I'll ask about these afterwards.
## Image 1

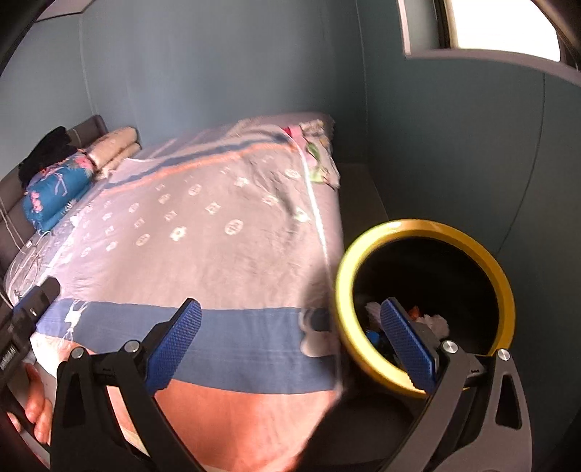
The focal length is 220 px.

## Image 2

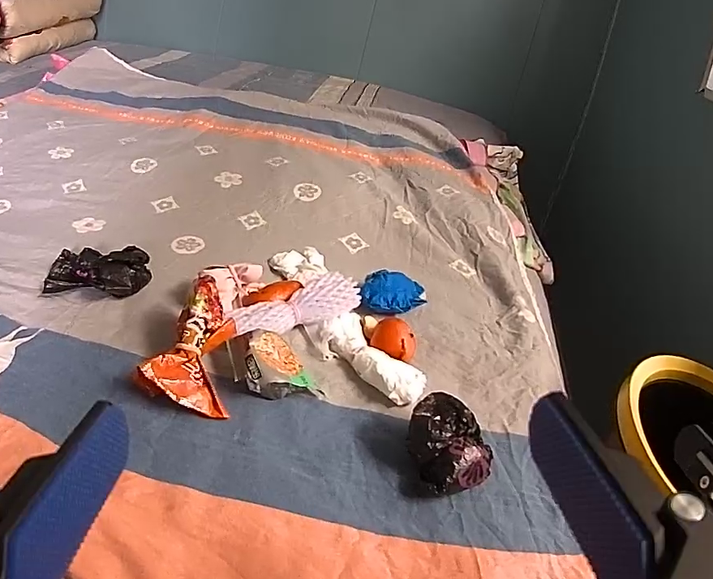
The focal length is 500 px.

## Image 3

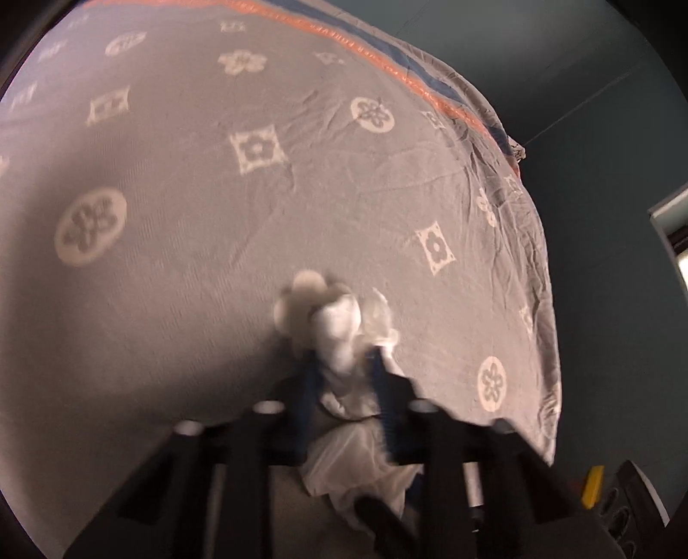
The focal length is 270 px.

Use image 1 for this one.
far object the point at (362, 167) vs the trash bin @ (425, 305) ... the point at (362, 167)
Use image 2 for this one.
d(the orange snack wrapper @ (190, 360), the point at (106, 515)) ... 15 cm
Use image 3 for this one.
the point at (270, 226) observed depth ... 13 cm
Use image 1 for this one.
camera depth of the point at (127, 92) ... 136 cm
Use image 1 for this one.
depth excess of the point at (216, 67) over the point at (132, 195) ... 54 cm
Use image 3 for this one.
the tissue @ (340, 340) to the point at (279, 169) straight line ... 11 cm
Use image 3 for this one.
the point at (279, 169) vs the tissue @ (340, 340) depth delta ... 3 cm
